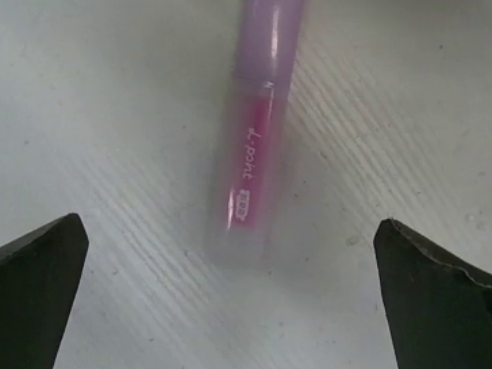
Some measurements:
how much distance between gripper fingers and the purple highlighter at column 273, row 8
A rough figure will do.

0.10 metres

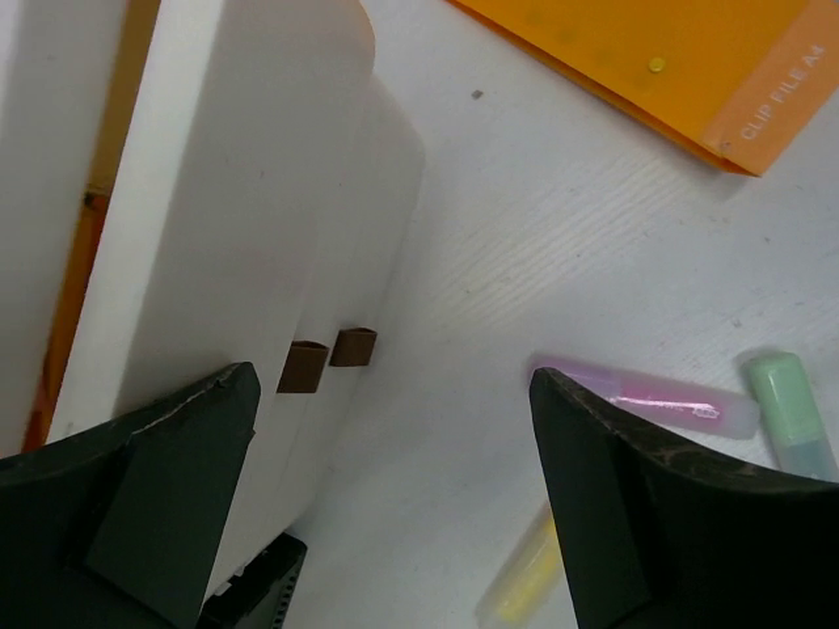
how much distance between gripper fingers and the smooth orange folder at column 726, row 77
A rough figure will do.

0.24 metres

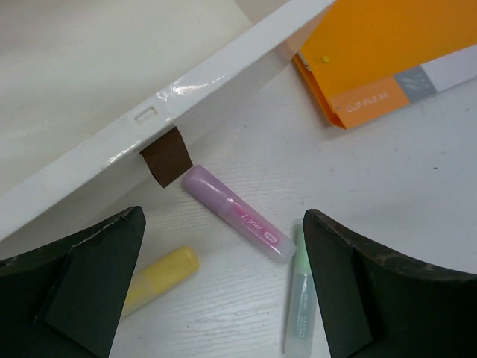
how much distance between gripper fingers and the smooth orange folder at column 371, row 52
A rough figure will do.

0.27 metres

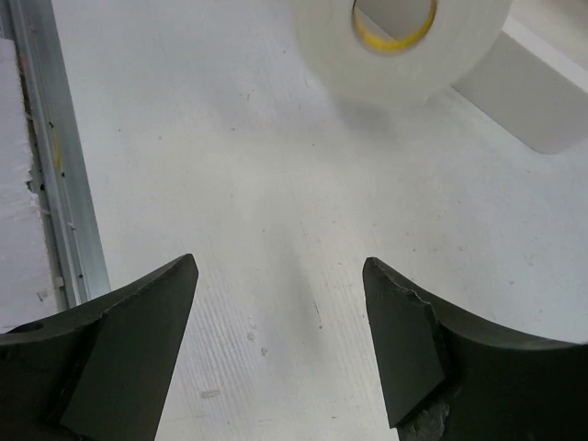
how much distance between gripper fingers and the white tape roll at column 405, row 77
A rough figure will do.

0.15 metres

